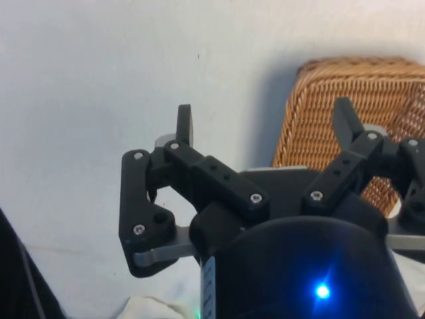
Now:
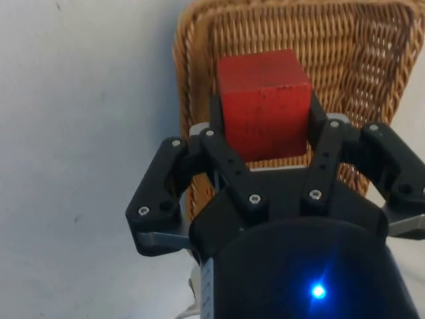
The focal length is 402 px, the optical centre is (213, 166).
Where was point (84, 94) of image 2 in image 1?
[197, 114]
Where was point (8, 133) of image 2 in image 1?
[134, 136]
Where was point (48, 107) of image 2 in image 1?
[169, 121]
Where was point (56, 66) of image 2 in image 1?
[184, 94]
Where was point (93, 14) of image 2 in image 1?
[222, 62]
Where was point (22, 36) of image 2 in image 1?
[166, 72]
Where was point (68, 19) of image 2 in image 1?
[203, 64]
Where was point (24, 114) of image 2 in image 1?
[150, 124]
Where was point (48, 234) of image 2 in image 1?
hidden
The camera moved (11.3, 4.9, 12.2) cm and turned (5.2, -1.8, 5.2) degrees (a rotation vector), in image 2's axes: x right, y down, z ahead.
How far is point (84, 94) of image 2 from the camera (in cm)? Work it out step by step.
Same point in image 1: (197, 114)
Lens distortion: small
Corrected for the turn = (197, 114) rotated by (-5.2, 1.8, -5.2) degrees = (207, 152)
Shift in x = 207 - 84 = 123 px
Pixels from centre = 207 - 213 = -6 px
Depth = (focal length * move right - pixels from centre * move ahead) / shift = (402 * 11.3 - (-6) * 12.2) / 123 = (4542.6 - (-73.2)) / 123 = 4615.8 / 123 = 37.5 cm
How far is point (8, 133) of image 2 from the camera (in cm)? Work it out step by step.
Same point in image 1: (134, 136)
Lens distortion: small
Corrected for the turn = (134, 136) rotated by (-5.2, 1.8, -5.2) degrees = (146, 179)
Shift in x = 146 - 8 = 138 px
Pixels from centre = 146 - 213 = -67 px
Depth = (focal length * move right - pixels from centre * move ahead) / shift = (402 * 11.3 - (-67) * 12.2) / 138 = (4542.6 - (-817.4)) / 138 = 5360 / 138 = 38.8 cm
